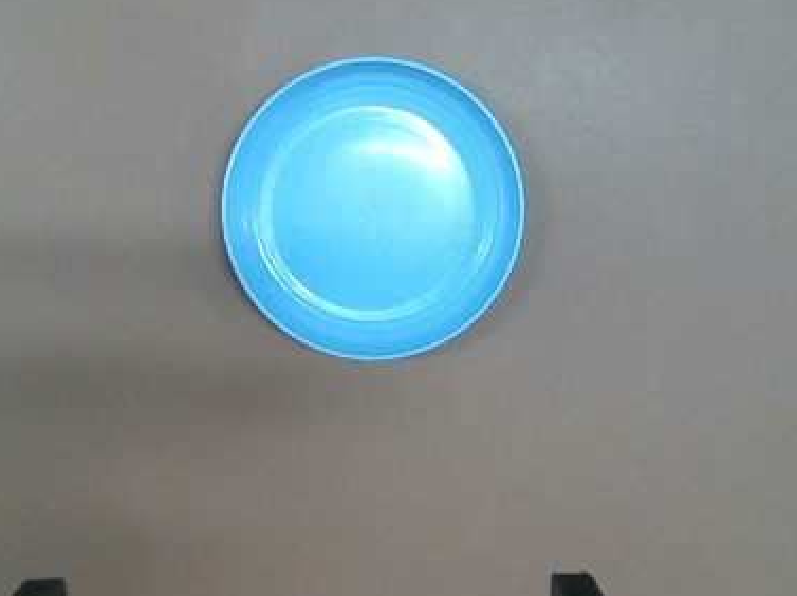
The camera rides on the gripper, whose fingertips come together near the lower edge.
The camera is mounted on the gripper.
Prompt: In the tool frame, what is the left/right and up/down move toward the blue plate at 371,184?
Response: 1.9 centimetres to the right / 8.7 centimetres up.

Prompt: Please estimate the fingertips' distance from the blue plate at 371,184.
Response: 40.6 centimetres.

